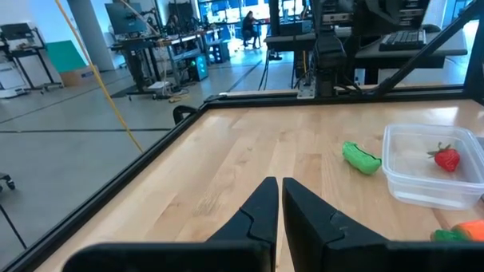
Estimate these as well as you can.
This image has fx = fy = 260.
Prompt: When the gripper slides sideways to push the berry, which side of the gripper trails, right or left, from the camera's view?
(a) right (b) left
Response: b

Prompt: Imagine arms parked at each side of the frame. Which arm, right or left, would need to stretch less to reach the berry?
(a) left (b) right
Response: b

